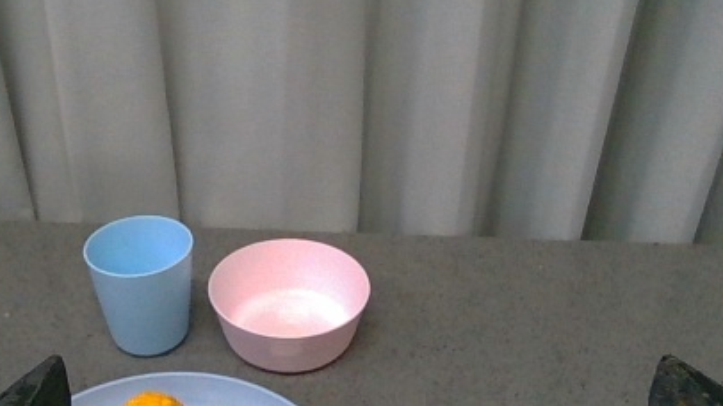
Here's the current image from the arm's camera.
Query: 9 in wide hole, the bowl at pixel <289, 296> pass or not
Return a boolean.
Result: True
